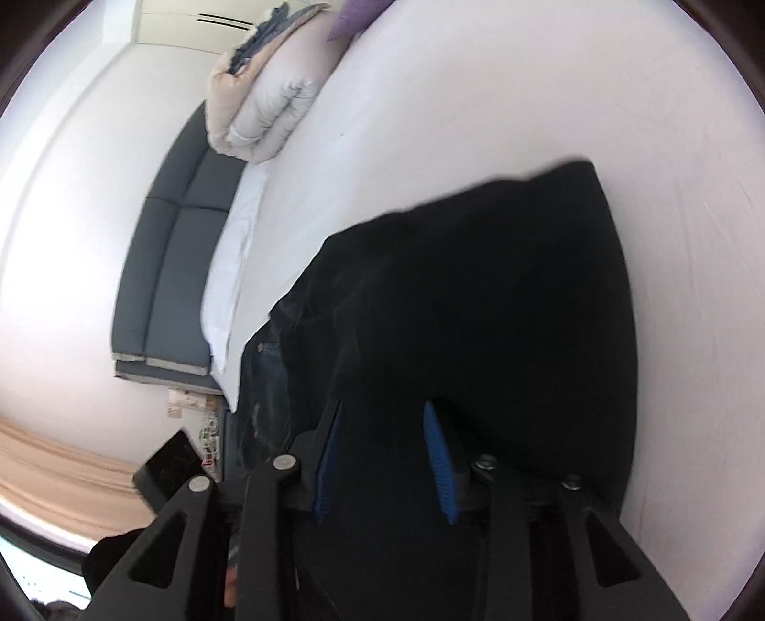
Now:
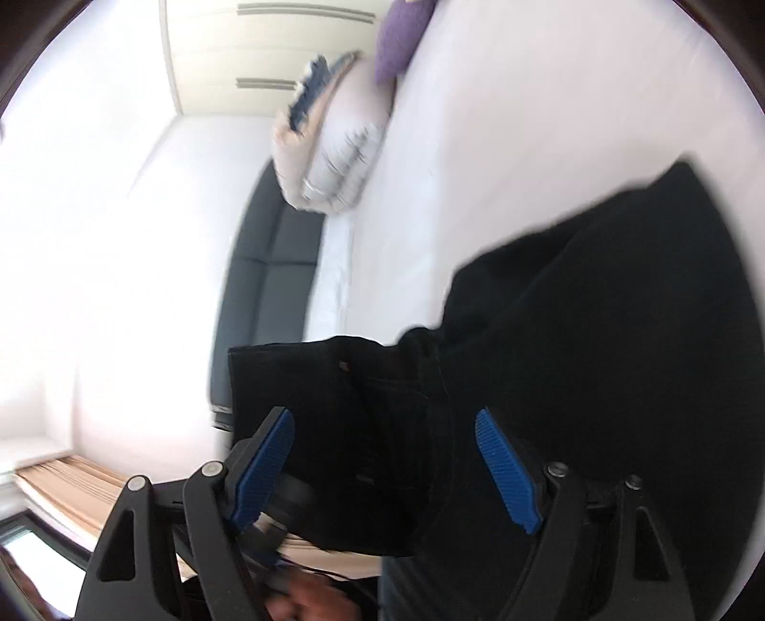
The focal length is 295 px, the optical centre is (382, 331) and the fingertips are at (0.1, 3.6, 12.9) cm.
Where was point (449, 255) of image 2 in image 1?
[341, 219]
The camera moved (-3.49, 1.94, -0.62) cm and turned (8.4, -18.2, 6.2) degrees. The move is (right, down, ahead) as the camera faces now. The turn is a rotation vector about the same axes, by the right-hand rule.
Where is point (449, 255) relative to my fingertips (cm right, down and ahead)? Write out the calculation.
In image 1: (341, 219)
Lens distortion: too large to triangulate
Estimated depth ≈ 29.9 cm
Right of the camera ≈ 7.1 cm
Down from the camera ≈ -8.0 cm
From the fingertips = (right, down, depth) - fingertips = (7.1, -8.0, 29.9) - (0.1, 3.6, 12.9) = (7.0, -11.6, 17.0) cm
Between the fingers? no
